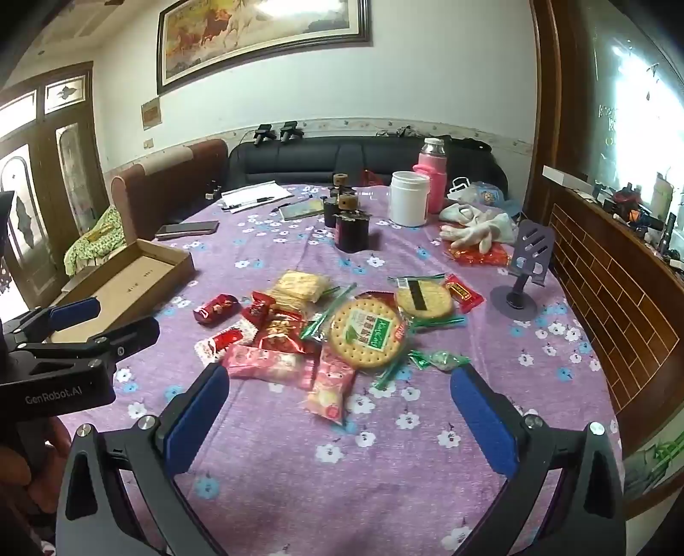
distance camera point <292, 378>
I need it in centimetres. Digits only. 24.3
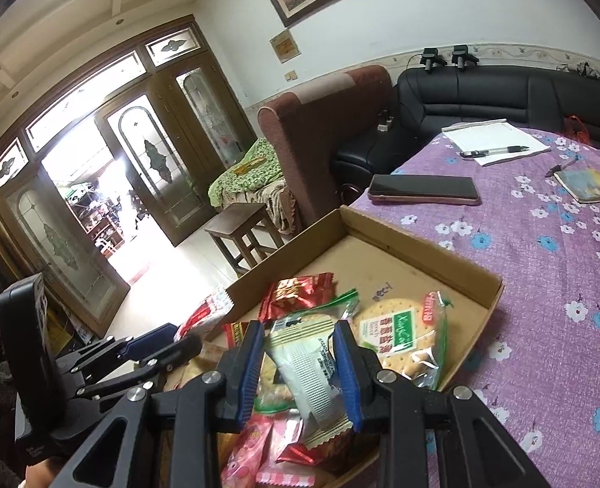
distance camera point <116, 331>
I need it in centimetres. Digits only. 187.5
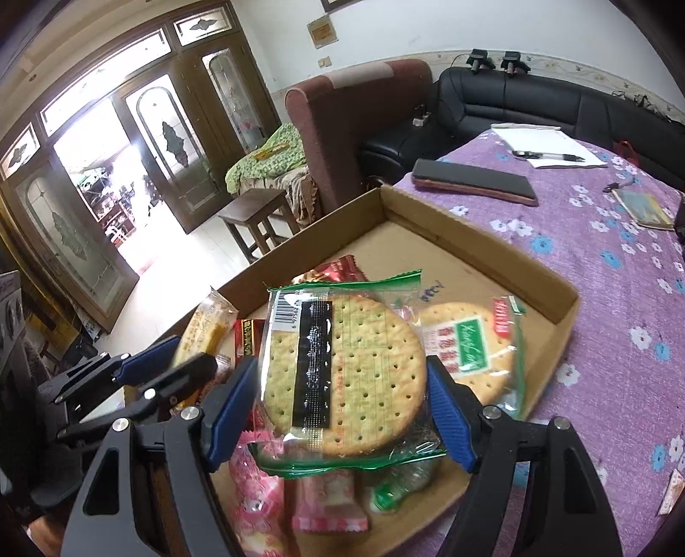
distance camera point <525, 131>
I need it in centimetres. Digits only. 35.3
